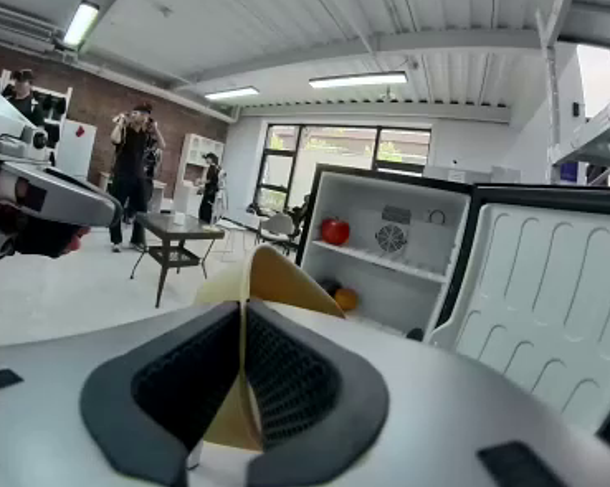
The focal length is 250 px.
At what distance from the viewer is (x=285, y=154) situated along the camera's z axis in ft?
15.240

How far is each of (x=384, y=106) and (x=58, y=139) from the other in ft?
17.230

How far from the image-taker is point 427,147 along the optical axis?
3.795 meters

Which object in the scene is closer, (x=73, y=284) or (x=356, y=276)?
(x=356, y=276)

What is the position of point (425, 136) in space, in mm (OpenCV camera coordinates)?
(2041, -1624, 3787)

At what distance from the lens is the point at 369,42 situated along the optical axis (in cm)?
208.2

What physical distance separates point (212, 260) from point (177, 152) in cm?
275.9

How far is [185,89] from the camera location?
3.766 meters

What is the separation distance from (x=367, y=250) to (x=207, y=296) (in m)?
0.756

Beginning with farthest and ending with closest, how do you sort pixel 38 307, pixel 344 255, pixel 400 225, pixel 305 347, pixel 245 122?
1. pixel 245 122
2. pixel 38 307
3. pixel 344 255
4. pixel 400 225
5. pixel 305 347

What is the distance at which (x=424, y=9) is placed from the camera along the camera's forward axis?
153.5 centimetres

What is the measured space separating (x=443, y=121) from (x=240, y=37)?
3.284 meters

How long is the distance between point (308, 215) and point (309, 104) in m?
4.415

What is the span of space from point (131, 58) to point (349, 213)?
4.555 m

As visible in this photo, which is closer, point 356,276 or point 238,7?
point 356,276

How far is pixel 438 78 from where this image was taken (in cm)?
270.8

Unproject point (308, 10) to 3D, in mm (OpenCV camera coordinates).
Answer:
(163, -2189, 1767)

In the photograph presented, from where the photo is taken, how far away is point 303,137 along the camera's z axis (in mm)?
4574

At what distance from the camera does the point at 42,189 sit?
0.127 metres

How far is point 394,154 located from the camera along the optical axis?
13.241 ft

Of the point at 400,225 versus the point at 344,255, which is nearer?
the point at 400,225

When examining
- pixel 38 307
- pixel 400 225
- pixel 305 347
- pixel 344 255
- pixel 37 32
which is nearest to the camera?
pixel 305 347

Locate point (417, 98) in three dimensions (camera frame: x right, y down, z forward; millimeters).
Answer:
(1869, -2126, 3445)
